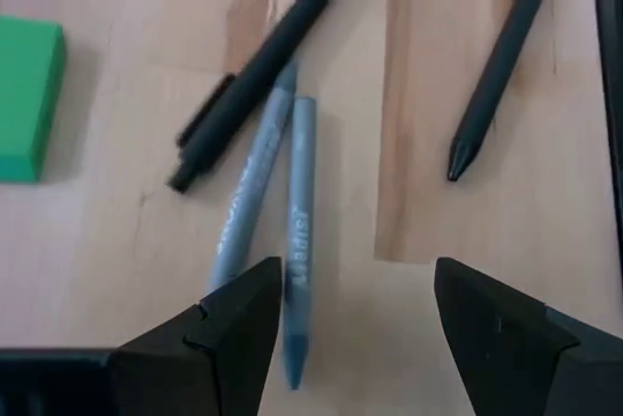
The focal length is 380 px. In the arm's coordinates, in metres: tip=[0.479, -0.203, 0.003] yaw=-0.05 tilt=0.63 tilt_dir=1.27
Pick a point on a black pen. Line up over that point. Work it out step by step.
Black pen: pixel (479, 116)
Spot straight below the gripper: (357, 279)
Offset right in the picture ≈ 0.044 m
Offset up in the picture ≈ 0.057 m
Picture right, in the arm's axes = (cos(yaw), sin(yaw)) = (cos(-0.05), sin(-0.05)) = (0.999, -0.050)
Picture up, in the arm's axes = (-sin(yaw), cos(yaw)) = (0.050, 0.999)
Move = offset right × picture right + offset up × picture up = 0.044 × (0.999, -0.050) + 0.057 × (0.050, 0.999) = (0.047, 0.055) m
Goal = tip + move = (0.479, -0.203) + (0.047, 0.055) = (0.526, -0.148) m
Length of the move = √(0.047² + 0.055²) = 0.072 m
Already lined up (within 0.02 m)? 0.072 ≥ 0.02, so no
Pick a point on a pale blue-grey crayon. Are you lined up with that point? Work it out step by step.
Pale blue-grey crayon: pixel (297, 312)
Spot straight below the gripper: (357, 279)
Offset right in the picture ≈ -0.020 m
Offset up in the picture ≈ -0.010 m
Picture right, in the arm's axes = (cos(yaw), sin(yaw)) = (cos(-0.05), sin(-0.05)) = (0.999, -0.050)
Picture up, in the arm's axes = (-sin(yaw), cos(yaw)) = (0.050, 0.999)
Move = offset right × picture right + offset up × picture up = -0.020 × (0.999, -0.050) + (-0.010) × (0.050, 0.999) = (-0.020, -0.009) m
Goal = tip + move = (0.479, -0.203) + (-0.020, -0.009) = (0.459, -0.212) m
Length of the move = √((-0.020)² + (-0.009)²) = 0.022 m
Lined up (within 0.02 m)? 0.022 ≥ 0.02, so no
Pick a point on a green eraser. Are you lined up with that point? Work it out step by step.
Green eraser: pixel (17, 74)
Spot straight below the gripper: (357, 279)
Offset right in the picture ≈ -0.105 m
Offset up in the picture ≈ 0.058 m
Picture right, in the arm's axes = (cos(yaw), sin(yaw)) = (cos(-0.05), sin(-0.05)) = (0.999, -0.050)
Picture up, in the arm's axes = (-sin(yaw), cos(yaw)) = (0.050, 0.999)
Move = offset right × picture right + offset up × picture up = -0.105 × (0.999, -0.050) + 0.058 × (0.050, 0.999) = (-0.102, 0.063) m
Goal = tip + move = (0.479, -0.203) + (-0.102, 0.063) = (0.377, -0.140) m
Length of the move = √((-0.102)² + 0.063²) = 0.120 m
Lined up (within 0.02 m)? 0.120 ≥ 0.02, so no
